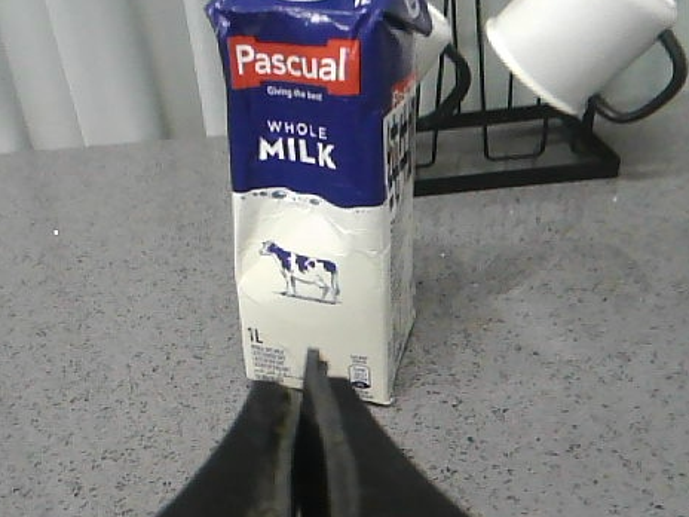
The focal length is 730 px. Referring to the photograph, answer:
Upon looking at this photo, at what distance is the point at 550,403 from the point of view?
14.12 inches

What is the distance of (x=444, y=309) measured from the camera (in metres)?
0.431

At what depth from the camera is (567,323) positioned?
41.3cm

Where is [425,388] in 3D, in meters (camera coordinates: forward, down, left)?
(0.372, 0.066, -0.041)

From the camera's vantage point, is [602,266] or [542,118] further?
[542,118]

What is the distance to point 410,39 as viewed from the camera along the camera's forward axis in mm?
310

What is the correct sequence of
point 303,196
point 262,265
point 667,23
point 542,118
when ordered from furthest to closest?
1. point 542,118
2. point 667,23
3. point 262,265
4. point 303,196

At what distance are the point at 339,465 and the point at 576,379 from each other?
1.031ft

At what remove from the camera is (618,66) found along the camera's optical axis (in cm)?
50.0

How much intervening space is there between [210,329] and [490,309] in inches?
6.44

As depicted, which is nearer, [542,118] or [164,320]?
[164,320]

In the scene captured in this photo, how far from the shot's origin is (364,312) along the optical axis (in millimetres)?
328

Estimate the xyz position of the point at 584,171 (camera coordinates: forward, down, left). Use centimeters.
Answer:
(55.8, -6.4, -17.7)

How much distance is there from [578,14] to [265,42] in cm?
27.3

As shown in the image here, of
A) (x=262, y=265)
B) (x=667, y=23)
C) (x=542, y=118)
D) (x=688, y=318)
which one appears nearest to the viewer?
(x=262, y=265)

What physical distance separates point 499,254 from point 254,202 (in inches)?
8.40

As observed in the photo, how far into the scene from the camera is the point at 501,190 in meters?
0.557

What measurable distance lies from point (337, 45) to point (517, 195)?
30.7cm

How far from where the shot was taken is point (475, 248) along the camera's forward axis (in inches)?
19.21

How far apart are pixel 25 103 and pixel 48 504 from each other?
0.472 meters

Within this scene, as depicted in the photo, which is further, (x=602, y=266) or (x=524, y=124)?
(x=524, y=124)

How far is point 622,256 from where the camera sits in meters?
0.467

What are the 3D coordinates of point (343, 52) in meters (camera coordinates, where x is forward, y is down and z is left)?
(0.272, -0.076, 0.000)
